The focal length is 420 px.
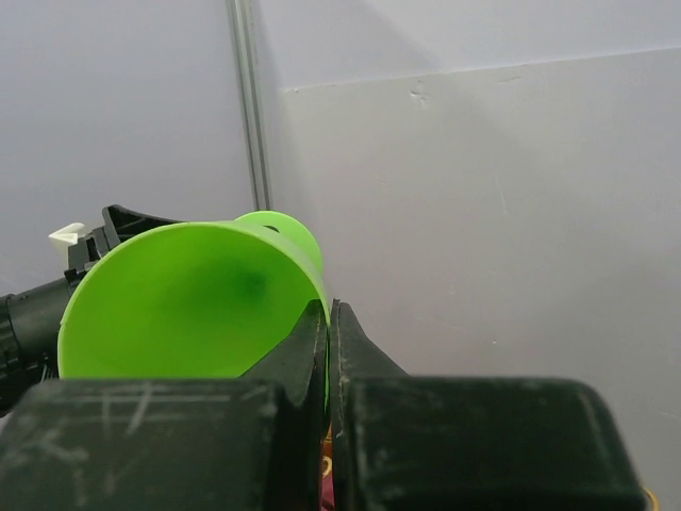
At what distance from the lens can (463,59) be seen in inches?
19.56

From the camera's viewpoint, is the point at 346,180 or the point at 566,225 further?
the point at 346,180

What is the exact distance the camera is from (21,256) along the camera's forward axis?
0.60m

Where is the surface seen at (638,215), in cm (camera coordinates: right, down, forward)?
(30.3, -4.5, 41.2)

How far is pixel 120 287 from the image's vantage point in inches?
5.07

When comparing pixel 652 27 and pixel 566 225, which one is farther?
pixel 566 225

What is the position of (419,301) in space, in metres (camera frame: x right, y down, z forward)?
(0.131, 0.064, 0.647)

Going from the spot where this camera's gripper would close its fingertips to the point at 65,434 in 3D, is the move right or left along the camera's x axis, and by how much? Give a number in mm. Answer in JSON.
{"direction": "left", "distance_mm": 18}

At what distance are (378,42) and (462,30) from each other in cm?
12.7

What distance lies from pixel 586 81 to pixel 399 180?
0.26 metres

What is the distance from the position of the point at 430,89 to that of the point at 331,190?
0.24 metres

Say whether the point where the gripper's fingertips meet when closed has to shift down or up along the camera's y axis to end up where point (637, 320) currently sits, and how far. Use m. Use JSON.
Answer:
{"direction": "down", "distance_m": 0.047}

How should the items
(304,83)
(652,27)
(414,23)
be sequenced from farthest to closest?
1. (304,83)
2. (414,23)
3. (652,27)

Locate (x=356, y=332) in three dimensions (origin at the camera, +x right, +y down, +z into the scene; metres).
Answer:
(0.006, 0.019, 0.110)

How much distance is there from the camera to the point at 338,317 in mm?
123

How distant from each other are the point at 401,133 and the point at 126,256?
52.0 cm

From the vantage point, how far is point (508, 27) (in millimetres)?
452

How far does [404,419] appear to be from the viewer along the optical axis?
32mm

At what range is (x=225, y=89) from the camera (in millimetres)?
749

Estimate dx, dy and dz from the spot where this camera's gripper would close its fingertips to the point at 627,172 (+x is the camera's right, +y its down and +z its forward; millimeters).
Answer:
(292, -104, 261)

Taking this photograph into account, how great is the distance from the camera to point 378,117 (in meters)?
0.61

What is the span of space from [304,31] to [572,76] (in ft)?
1.37

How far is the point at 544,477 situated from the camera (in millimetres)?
29

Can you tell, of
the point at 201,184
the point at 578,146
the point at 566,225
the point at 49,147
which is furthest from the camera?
the point at 201,184

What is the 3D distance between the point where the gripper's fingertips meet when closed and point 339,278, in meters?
0.61

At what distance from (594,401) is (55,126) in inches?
28.83

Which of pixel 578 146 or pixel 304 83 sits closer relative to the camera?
pixel 578 146
